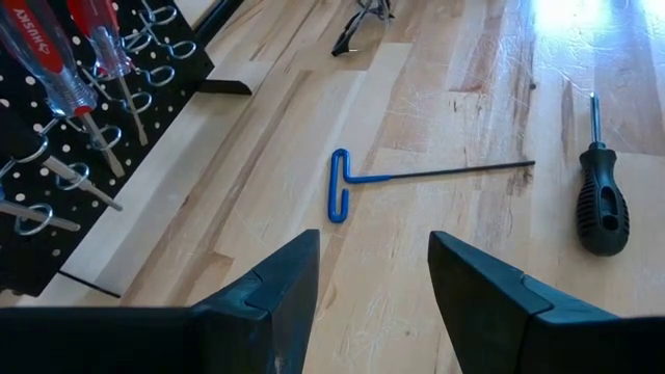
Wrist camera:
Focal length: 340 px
Compare the blue T-shaped key at column 417, row 174 with the black screwdriver at column 602, row 203: which one is closer to the camera?
the black screwdriver
How far off is the surface at column 280, row 91 from whoever took this picture?
400 millimeters
Ranking the surface at column 472, row 61 and the surface at column 483, row 352 by distance from the camera, which comes out farther?
the surface at column 472, row 61
Compute the depth of the surface at column 532, row 45 in camera coordinates.
348 millimeters
Is the surface at column 232, row 78 less than 300 millimeters from the camera? Yes or no?
no
